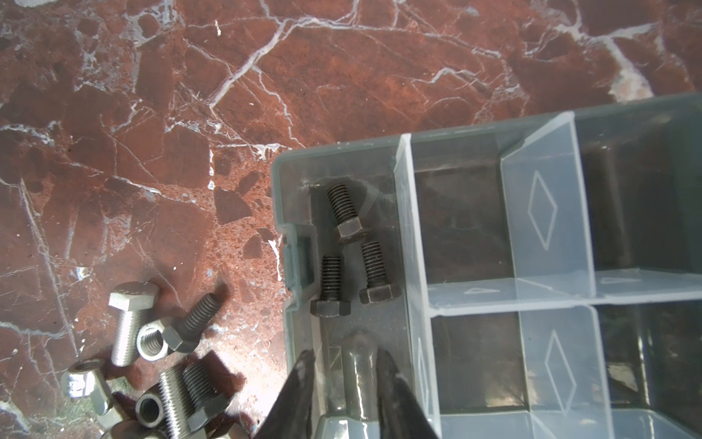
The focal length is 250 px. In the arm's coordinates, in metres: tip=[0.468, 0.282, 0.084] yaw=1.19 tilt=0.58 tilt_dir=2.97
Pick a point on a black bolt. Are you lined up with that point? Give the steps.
Black bolt: pixel (376, 275)
Where the gripper would land: (353, 314)
Error right in the image ≈ 0.015 m
Error up in the image ≈ 0.025 m
Image right, in the arm's axes = (cos(yaw), sin(yaw)) = (cos(1.19), sin(1.19)) = (0.372, 0.928)
Image up, in the arm's axes = (-sin(yaw), cos(yaw)) = (-0.928, 0.372)
Move = error right × image right + error up × image up = 0.015 × (0.372, 0.928) + 0.025 × (-0.928, 0.372) = (-0.018, 0.023) m
Goal = tip + move = (0.468, 0.282) + (-0.018, 0.023) = (0.450, 0.305) m
Distance to move = √((-0.018)² + 0.023²) = 0.029 m
Lined up (within 0.02 m)? 0.029 ≥ 0.02, so no
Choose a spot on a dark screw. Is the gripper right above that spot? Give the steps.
Dark screw: pixel (330, 307)
Where the gripper would land: (353, 314)
Error right in the image ≈ -0.011 m
Error up in the image ≈ 0.009 m
Image right, in the arm's axes = (cos(yaw), sin(yaw)) = (cos(1.19), sin(1.19)) = (0.372, 0.928)
Image up, in the arm's axes = (-sin(yaw), cos(yaw)) = (-0.928, 0.372)
Move = error right × image right + error up × image up = -0.011 × (0.372, 0.928) + 0.009 × (-0.928, 0.372) = (-0.012, -0.007) m
Goal = tip + move = (0.468, 0.282) + (-0.012, -0.007) = (0.456, 0.275) m
Distance to move = √((-0.012)² + (-0.007)²) = 0.014 m
Lined up (within 0.02 m)? 0.014 < 0.02, so yes
